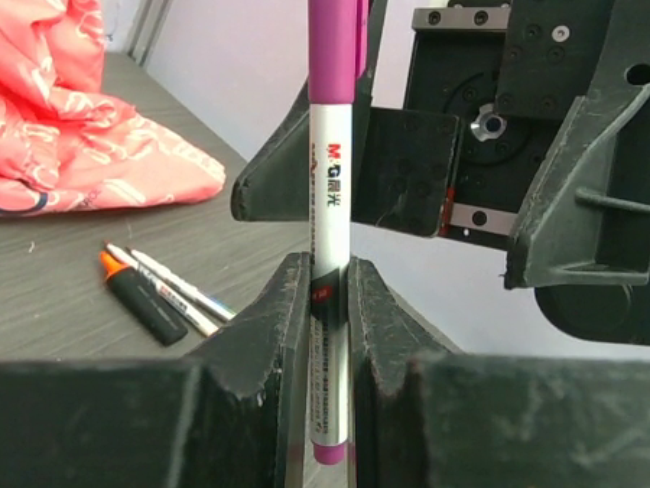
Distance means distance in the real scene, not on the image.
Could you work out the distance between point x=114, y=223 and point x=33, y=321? 5.5 in
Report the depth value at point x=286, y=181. I'd estimate 7.4 in.
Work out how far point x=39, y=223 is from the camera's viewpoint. Somewhere near 18.7 in.
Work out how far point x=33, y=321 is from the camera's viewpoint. The camera is 15.9 in from point x=33, y=321.
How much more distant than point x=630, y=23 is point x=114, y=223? That's about 13.9 in.
